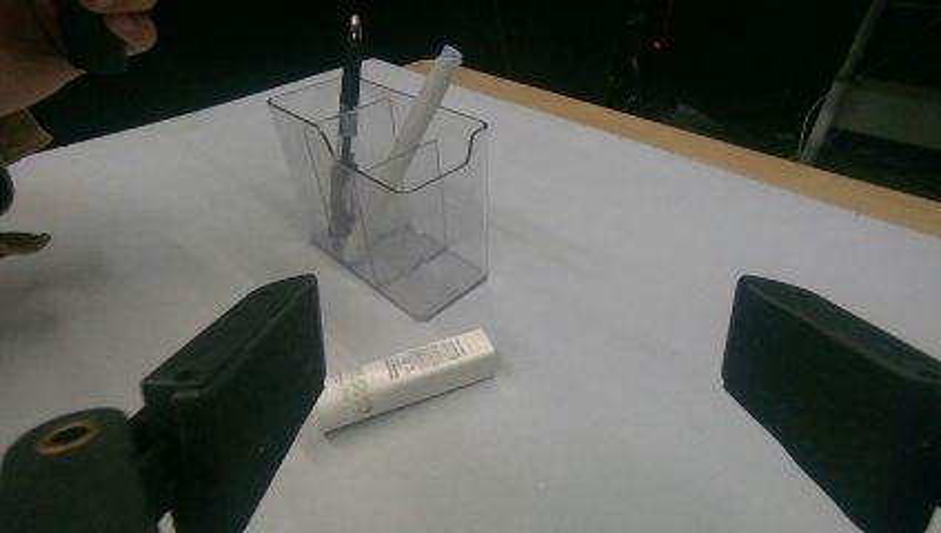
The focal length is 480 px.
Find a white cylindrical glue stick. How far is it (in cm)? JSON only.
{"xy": [456, 360], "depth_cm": 23.0}
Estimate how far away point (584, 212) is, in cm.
36.4
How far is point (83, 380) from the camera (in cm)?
25.1
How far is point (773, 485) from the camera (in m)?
0.199
